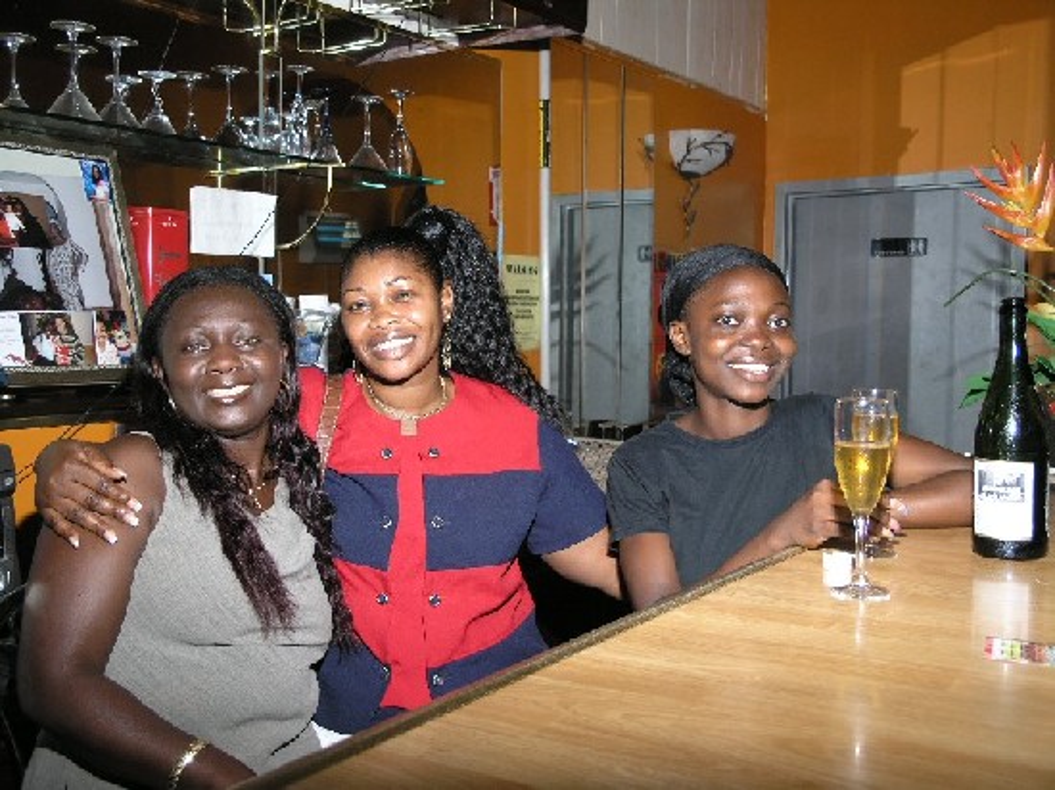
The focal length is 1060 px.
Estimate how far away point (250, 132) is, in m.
2.656
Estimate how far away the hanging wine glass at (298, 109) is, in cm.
273.6
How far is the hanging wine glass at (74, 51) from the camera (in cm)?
225.4
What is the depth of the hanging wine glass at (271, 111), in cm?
266.8
